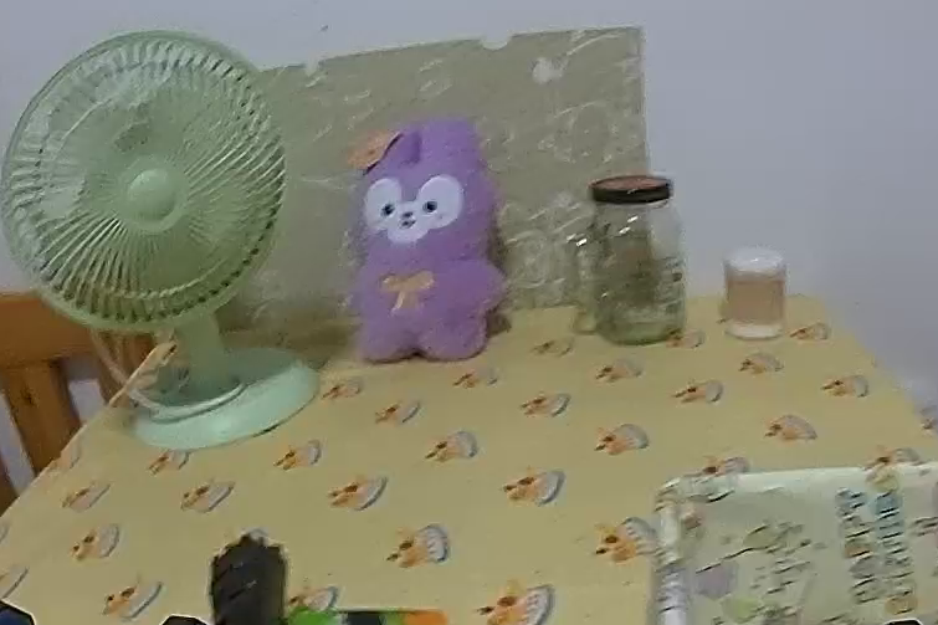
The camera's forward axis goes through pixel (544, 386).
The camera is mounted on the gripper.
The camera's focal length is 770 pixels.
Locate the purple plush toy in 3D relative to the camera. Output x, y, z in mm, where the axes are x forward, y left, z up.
(656, 100, 108)
